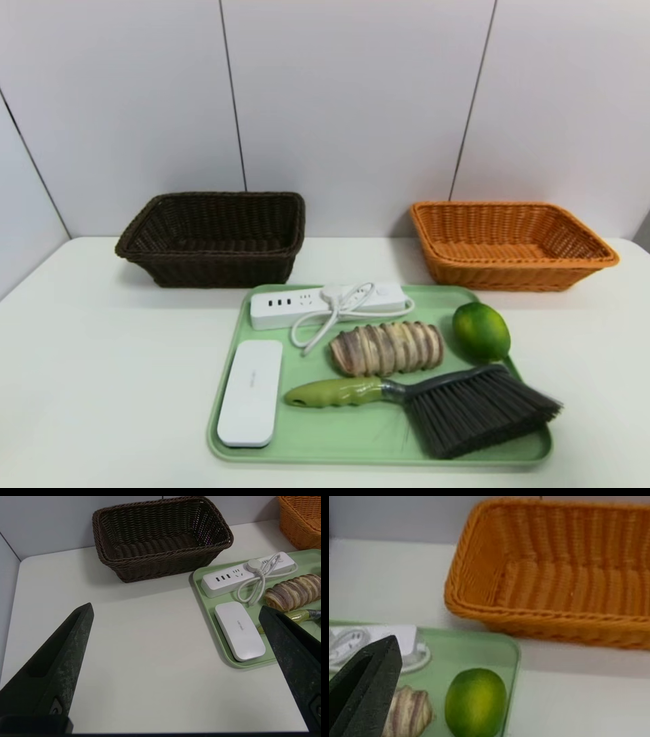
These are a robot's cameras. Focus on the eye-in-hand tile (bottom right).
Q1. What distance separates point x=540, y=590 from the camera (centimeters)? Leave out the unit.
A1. 61.7

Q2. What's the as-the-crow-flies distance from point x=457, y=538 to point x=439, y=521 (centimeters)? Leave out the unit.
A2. 3.4

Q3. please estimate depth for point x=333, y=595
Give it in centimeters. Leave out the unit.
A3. 66.5

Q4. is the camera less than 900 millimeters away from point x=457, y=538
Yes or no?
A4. yes

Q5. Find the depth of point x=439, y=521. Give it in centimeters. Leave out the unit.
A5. 68.2

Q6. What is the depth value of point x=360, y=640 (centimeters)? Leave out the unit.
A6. 56.4

